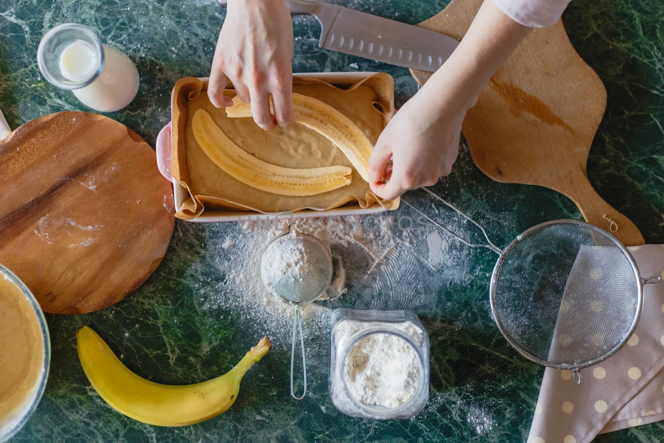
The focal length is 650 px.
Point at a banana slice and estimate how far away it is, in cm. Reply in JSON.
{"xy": [260, 167], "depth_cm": 64.3}
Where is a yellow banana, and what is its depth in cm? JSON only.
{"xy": [157, 394], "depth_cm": 65.0}
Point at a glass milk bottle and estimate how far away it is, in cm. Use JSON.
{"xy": [88, 67], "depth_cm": 62.1}
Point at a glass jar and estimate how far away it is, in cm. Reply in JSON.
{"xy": [357, 335], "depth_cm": 58.8}
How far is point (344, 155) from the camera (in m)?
0.647
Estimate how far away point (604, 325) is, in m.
0.658
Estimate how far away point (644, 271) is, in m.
0.655
